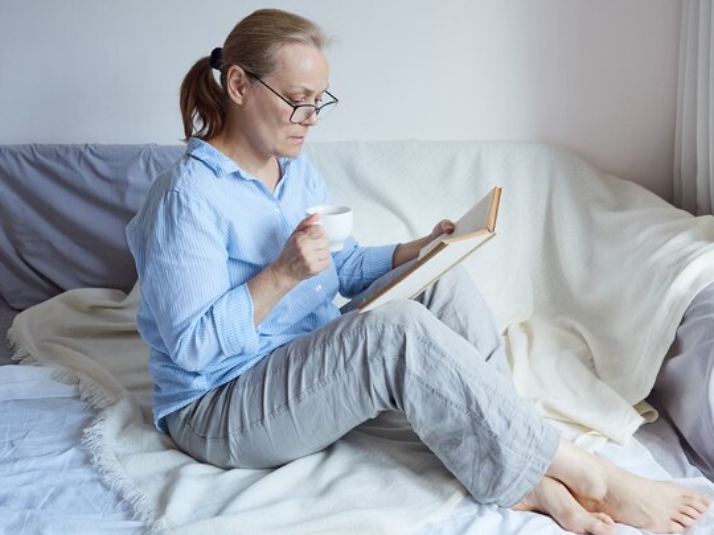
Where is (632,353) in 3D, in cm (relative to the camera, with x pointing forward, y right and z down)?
(178, 55, 17)

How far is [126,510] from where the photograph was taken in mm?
1345

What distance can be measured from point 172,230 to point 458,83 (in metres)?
1.20

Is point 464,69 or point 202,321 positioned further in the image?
point 464,69

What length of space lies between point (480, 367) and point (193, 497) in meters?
0.47

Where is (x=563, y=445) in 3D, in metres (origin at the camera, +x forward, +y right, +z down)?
(1.35, 0.31, 0.27)

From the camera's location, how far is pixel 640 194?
7.32 feet

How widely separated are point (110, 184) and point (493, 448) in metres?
1.28

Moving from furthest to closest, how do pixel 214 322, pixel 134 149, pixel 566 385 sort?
pixel 134 149 > pixel 566 385 > pixel 214 322

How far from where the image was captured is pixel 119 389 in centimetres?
170

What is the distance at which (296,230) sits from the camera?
52.7 inches

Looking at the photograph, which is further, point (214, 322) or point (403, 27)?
point (403, 27)

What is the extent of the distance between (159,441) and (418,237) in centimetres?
89

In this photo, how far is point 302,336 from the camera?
56.3 inches

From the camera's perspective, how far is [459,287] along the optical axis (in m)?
1.62

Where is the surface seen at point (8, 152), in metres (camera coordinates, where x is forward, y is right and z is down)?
(2.19, -0.83, -0.28)

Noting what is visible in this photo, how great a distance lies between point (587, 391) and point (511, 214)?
609 millimetres

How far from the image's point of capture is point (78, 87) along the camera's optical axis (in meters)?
2.26

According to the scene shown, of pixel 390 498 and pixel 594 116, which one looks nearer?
pixel 390 498

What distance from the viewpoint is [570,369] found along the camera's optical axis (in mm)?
1841

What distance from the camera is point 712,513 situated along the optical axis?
1.36 meters

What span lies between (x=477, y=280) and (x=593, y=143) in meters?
0.57

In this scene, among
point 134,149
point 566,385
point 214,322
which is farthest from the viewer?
point 134,149
